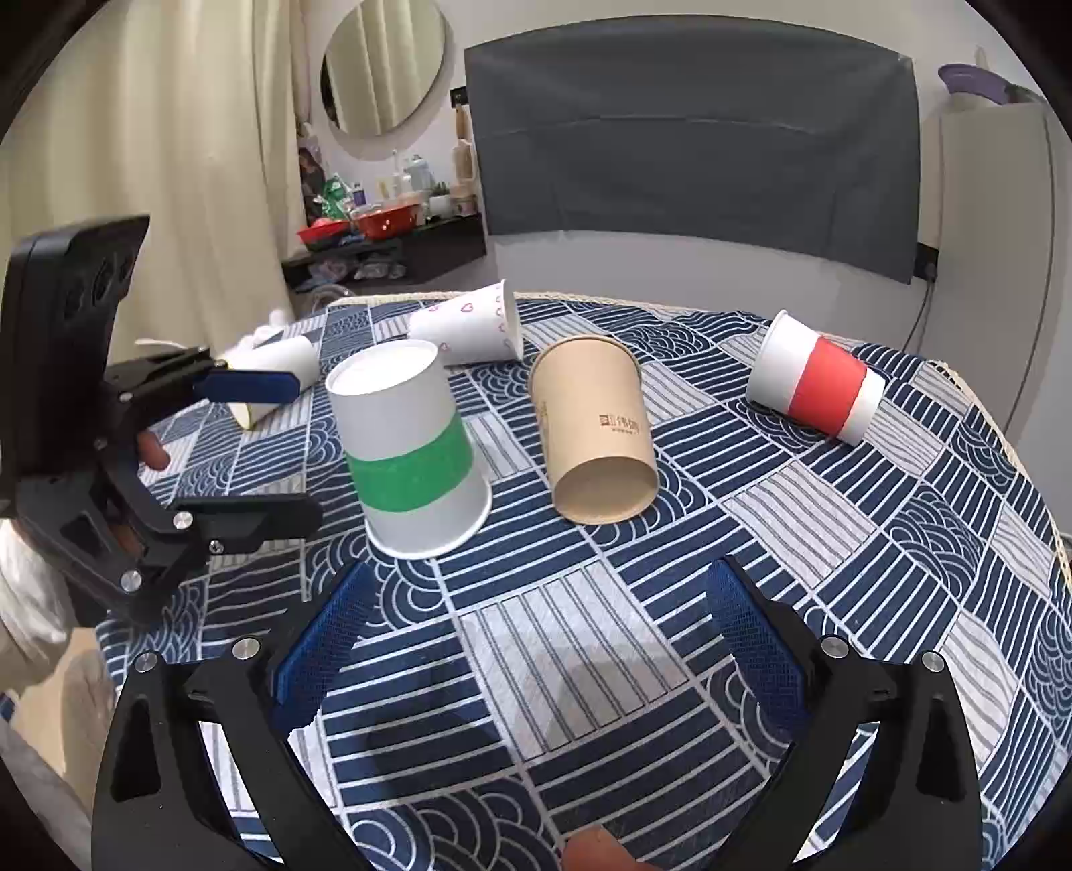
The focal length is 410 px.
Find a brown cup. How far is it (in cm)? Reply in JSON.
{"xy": [586, 394], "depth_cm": 19.7}
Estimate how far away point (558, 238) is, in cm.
100.2
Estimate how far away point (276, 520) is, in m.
0.115
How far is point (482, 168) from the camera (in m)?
0.964
